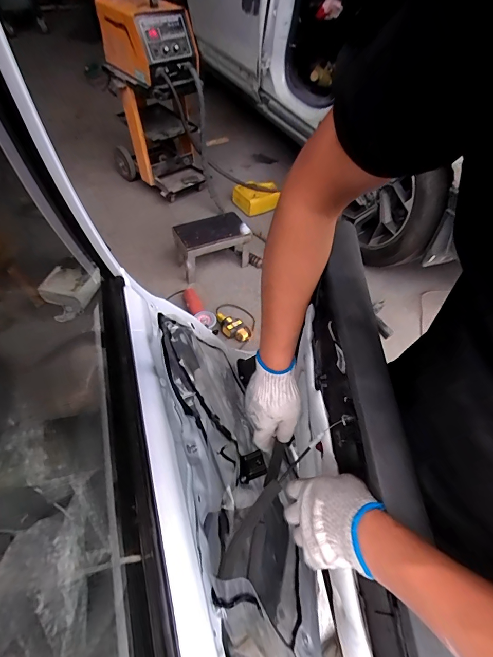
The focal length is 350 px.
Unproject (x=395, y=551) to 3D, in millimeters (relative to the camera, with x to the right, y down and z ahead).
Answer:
(119, 179, 283)

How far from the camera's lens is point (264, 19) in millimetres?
1902

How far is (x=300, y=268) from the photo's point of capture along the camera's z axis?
406 millimetres

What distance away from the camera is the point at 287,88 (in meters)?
2.164

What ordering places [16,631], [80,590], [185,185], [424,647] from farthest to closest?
[185,185] > [424,647] > [80,590] > [16,631]

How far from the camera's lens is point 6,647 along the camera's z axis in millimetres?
235

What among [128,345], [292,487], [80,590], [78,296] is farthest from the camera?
[78,296]

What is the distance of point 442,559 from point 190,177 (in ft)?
7.039

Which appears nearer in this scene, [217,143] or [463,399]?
[463,399]

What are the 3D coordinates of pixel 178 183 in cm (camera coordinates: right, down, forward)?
(-40.4, -85.3, 201.5)

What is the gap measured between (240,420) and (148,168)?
1.699 metres

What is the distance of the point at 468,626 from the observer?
235mm

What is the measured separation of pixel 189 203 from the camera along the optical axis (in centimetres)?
197.9

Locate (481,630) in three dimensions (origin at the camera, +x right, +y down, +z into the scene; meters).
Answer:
(0.152, 0.195, 0.229)

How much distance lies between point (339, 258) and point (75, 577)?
41.1 cm

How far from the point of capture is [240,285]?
1.640 m

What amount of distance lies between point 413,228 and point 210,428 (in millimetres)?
1255

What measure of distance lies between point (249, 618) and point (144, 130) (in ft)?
6.907

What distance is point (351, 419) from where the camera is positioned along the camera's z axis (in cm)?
47.9

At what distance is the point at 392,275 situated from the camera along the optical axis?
1.683 meters

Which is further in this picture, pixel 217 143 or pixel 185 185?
pixel 217 143

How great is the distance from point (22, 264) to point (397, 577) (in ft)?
6.339
